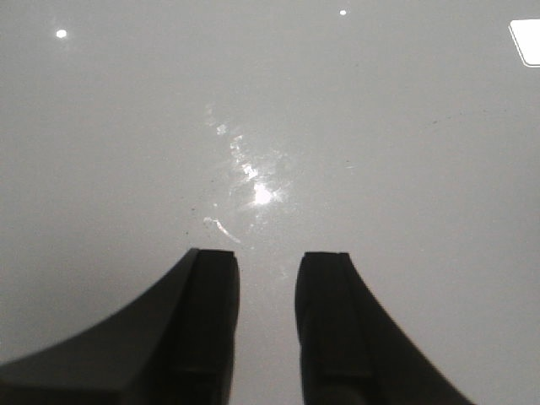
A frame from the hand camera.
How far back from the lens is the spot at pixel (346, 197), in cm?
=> 32.7 cm
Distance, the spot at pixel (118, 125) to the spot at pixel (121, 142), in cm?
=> 2.0 cm
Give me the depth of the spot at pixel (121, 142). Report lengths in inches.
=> 14.5 in
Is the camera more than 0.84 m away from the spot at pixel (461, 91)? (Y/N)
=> N
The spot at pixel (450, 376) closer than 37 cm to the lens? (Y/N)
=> Y
